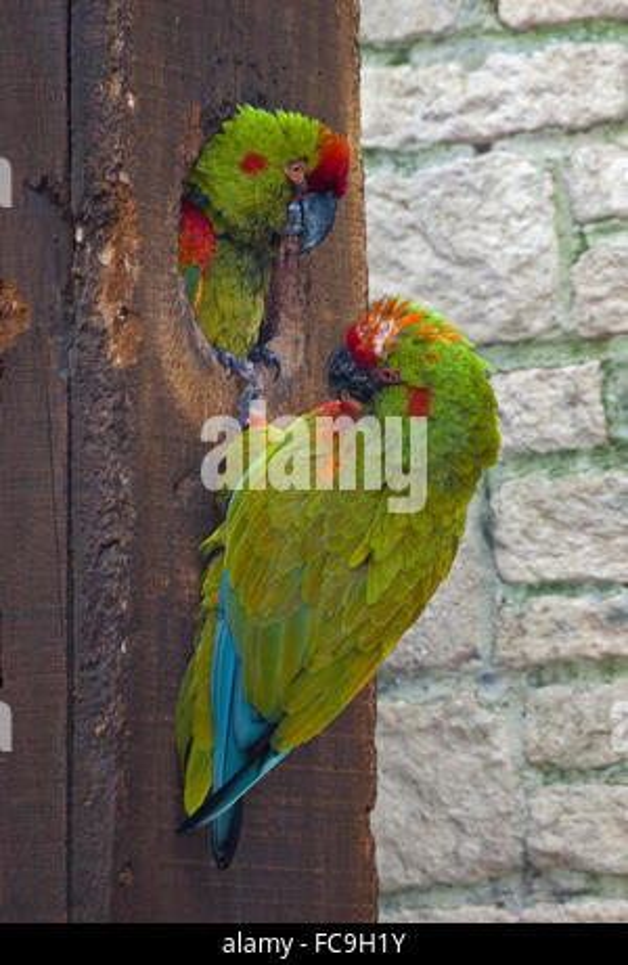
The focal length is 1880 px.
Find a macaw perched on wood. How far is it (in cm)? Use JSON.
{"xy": [327, 564], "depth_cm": 136.3}
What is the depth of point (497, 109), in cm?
197.6
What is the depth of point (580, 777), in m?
1.892
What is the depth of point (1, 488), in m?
1.366
